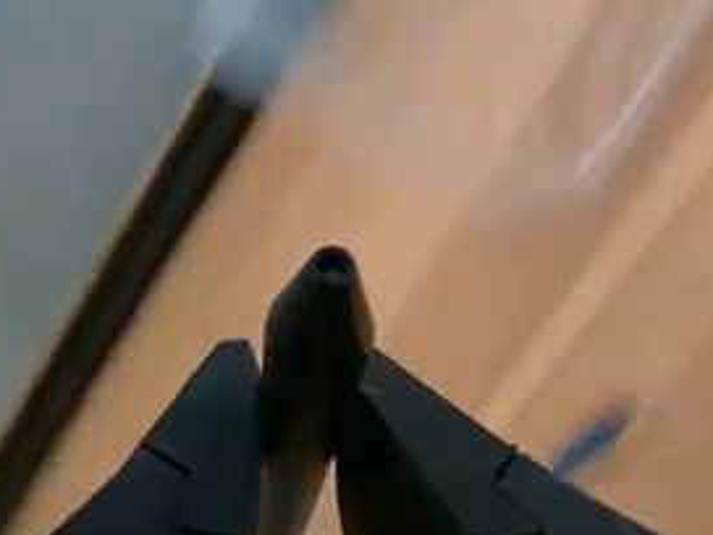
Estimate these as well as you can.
Input: depth of the thin dark stick at (302, 336)
(in mm)
Output: 87
Input: If I drew a straight line from the thin dark stick at (302, 336) to the surface at (619, 77), how long would it be (mm)?
Output: 256
Input: Next: the surface at (69, 150) or the surface at (690, 410), which is closer to the camera?
Output: surface at (690, 410)
Input: Let me know whether the surface at (224, 64) is farther from the camera than 500 millimeters.
Output: Nope.
Input: Determine whether the surface at (9, 35) or the surface at (680, 250) is closer to the camera.
Output: surface at (680, 250)
Input: If I drew a straight line from the surface at (680, 250) to the surface at (9, 35), how long would it be (mm)?
Output: 1516
Input: Tell me if the surface at (365, 121) is nearer to the camera than 200 millimeters.
Output: Nope.
